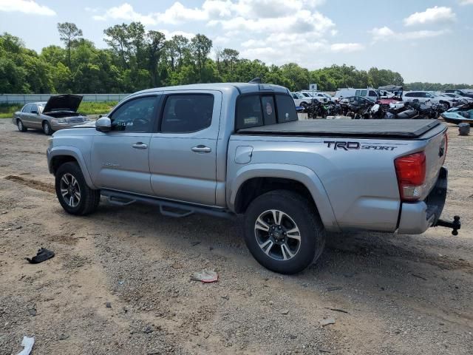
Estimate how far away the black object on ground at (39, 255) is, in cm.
439.8
